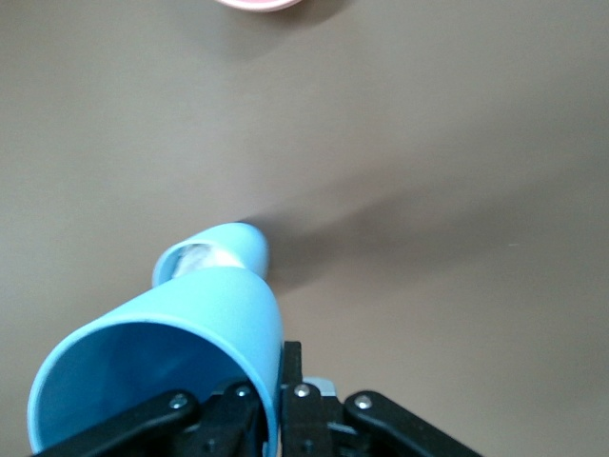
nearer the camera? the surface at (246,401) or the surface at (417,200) the surface at (246,401)
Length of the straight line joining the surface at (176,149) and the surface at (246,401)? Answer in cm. 30.1 centimetres
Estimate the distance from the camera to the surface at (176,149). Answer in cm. 36.0 centimetres
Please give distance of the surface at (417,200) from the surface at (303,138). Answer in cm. 12.2 centimetres
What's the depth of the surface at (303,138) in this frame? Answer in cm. 34.5 centimetres
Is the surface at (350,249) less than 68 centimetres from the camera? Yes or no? yes
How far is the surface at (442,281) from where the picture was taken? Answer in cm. 36.5 centimetres
